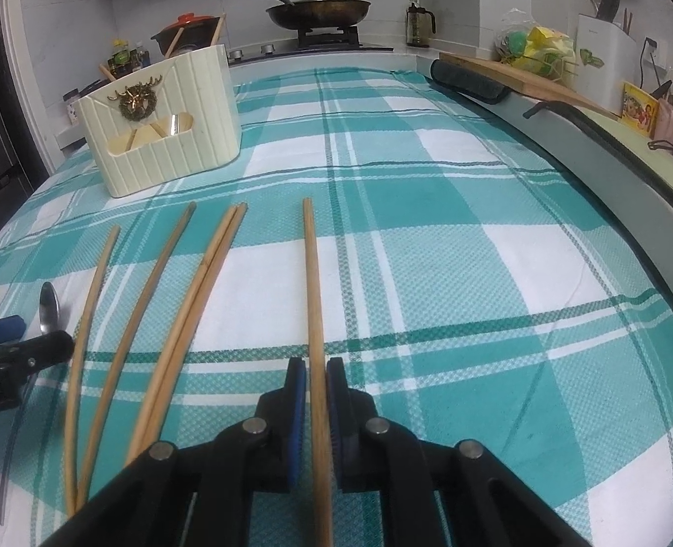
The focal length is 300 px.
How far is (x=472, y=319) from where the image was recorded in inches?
5.38

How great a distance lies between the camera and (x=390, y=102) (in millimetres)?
397

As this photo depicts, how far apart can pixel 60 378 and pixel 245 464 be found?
0.15 metres

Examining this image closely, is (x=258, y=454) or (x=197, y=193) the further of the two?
(x=197, y=193)

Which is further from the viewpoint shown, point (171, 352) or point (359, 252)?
point (359, 252)

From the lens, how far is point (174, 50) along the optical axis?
10.08 inches

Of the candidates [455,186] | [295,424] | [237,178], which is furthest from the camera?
[237,178]

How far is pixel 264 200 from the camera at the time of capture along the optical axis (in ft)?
0.71

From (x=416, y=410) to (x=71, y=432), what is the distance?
16.4cm

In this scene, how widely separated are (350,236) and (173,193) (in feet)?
0.57

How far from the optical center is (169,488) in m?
0.05

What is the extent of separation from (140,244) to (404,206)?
0.634 ft

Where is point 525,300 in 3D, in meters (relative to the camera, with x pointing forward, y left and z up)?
(0.141, -0.103, -0.013)

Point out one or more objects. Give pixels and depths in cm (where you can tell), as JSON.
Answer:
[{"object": "dark roll", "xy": [472, 78], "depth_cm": 36.3}, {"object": "pot", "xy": [189, 33]}, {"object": "pan", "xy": [317, 12]}]

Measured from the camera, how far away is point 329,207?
0.21m

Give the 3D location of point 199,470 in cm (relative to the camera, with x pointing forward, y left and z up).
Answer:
(5.7, 3.2, -4.8)

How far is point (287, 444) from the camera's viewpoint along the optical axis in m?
0.07

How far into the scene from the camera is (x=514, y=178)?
0.769ft
